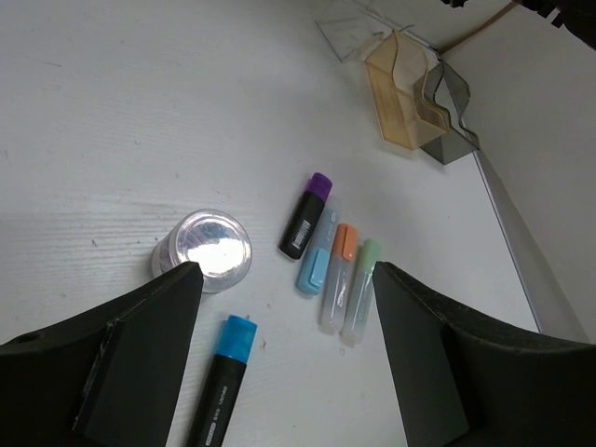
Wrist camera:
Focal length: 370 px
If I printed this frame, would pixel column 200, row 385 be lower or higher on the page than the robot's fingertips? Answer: lower
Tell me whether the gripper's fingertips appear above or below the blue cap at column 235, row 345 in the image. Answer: above
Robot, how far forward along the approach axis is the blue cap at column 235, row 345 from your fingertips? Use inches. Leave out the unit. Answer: 0.9
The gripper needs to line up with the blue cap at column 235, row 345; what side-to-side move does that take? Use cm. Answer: left 4.4
